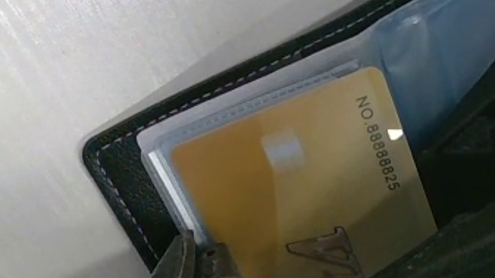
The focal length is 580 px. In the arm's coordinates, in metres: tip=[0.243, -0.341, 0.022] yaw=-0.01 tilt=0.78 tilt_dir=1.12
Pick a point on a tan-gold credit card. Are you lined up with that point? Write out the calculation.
Tan-gold credit card: pixel (306, 184)
Going straight down, the gripper lands at: (199, 249)
Offset right in the picture: about 0.019 m
Offset up in the picture: about 0.021 m
Picture right, in the arm's axes = (cos(yaw), sin(yaw)) = (cos(-0.01), sin(-0.01)) = (1.000, -0.010)
Picture up, in the arm's axes = (-sin(yaw), cos(yaw)) = (0.010, 1.000)
Move = offset right * picture right + offset up * picture up = 0.019 * (1.000, -0.010) + 0.021 * (0.010, 1.000) = (0.019, 0.021) m
New position = tip + move = (0.243, -0.341) + (0.019, 0.021) = (0.262, -0.320) m
Length of the move = sqrt(0.019^2 + 0.021^2) = 0.028 m
Lined up (within 0.02 m)? 0.028 >= 0.02, so no
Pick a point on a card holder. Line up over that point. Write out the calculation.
Card holder: pixel (113, 153)
Going straight down, the gripper lands at: (199, 249)
Offset right in the picture: about -0.022 m
Offset up in the picture: about 0.028 m
Picture right, in the arm's axes = (cos(yaw), sin(yaw)) = (cos(-0.01), sin(-0.01)) = (1.000, -0.010)
Picture up, in the arm's axes = (-sin(yaw), cos(yaw)) = (0.010, 1.000)
Move = offset right * picture right + offset up * picture up = -0.022 * (1.000, -0.010) + 0.028 * (0.010, 1.000) = (-0.022, 0.028) m
New position = tip + move = (0.243, -0.341) + (-0.022, 0.028) = (0.221, -0.313) m
Length of the move = sqrt((-0.022)^2 + 0.028^2) = 0.036 m
Already lined up (within 0.02 m)? 0.036 >= 0.02, so no
